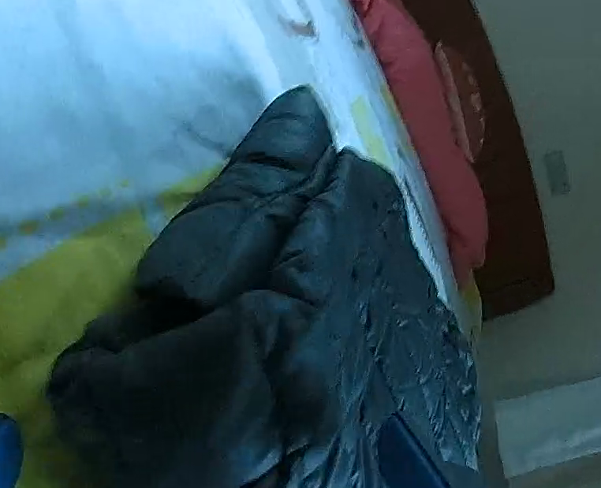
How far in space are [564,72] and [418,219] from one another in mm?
1222

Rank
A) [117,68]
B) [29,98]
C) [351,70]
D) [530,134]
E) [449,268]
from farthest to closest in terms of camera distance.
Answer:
[530,134], [449,268], [351,70], [117,68], [29,98]

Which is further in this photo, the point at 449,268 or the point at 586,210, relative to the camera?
the point at 586,210

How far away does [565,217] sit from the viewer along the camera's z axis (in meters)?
1.761

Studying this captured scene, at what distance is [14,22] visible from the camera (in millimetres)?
123

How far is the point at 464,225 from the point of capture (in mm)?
1327

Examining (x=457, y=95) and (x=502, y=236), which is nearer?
(x=457, y=95)

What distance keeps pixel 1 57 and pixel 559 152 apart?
194.2cm

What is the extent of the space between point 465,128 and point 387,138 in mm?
615

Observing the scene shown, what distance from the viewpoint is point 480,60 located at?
61.53 inches

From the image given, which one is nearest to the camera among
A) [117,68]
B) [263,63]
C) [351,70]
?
[117,68]

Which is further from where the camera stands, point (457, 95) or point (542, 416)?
point (457, 95)

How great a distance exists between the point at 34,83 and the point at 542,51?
1.875m

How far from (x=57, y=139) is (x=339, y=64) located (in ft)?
1.813

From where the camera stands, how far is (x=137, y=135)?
169 millimetres

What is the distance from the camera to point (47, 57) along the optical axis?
0.134m

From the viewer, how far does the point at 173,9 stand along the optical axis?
226 millimetres

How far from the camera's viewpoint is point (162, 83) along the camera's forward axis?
0.196 meters

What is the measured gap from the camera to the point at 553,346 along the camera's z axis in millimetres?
1633

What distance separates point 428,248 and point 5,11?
854 millimetres

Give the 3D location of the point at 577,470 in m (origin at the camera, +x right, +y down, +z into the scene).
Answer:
(0.699, 0.504, 0.942)

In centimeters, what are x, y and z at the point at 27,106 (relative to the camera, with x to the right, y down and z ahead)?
(-7.7, -4.2, 12.2)

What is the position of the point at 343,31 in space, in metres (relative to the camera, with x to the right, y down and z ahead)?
(0.088, -0.372, 0.801)
